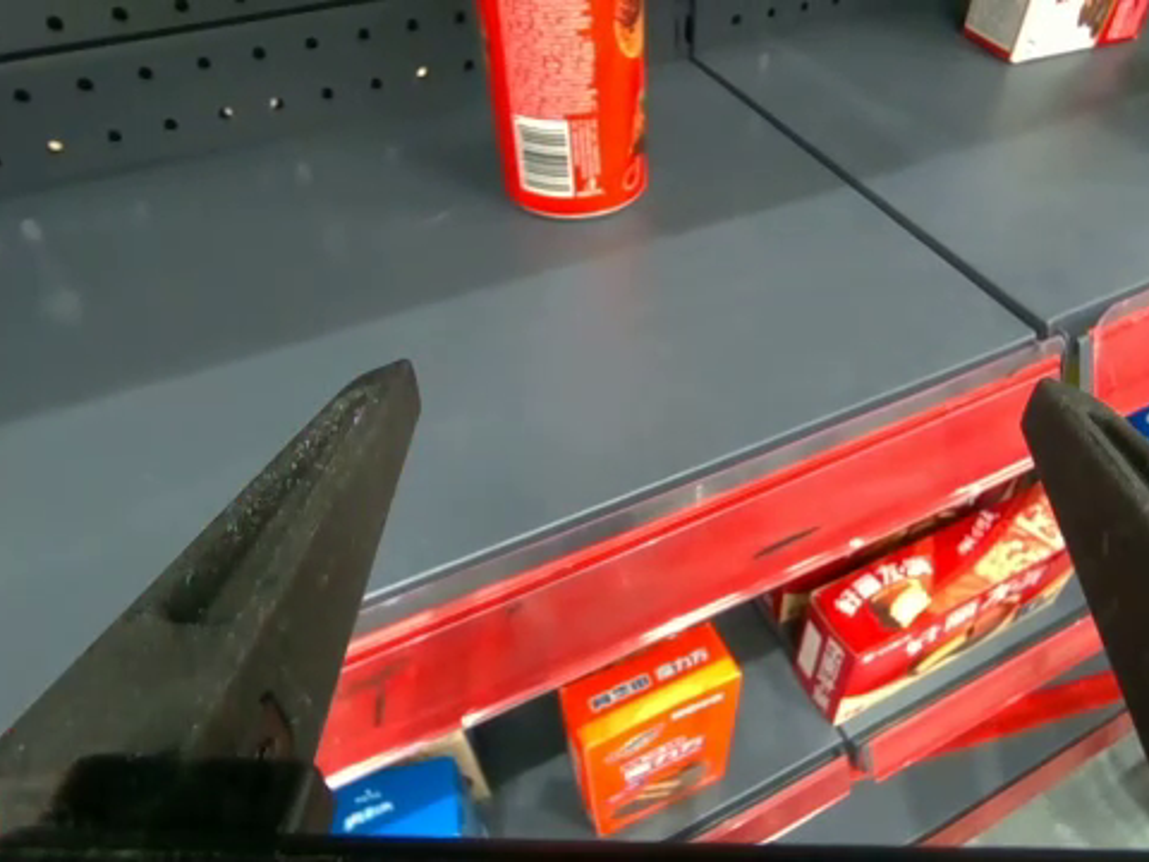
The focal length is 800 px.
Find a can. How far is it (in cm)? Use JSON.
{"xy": [566, 44], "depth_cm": 29.1}
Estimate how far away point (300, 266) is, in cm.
32.7
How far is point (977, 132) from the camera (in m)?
0.406
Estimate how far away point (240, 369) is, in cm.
28.5
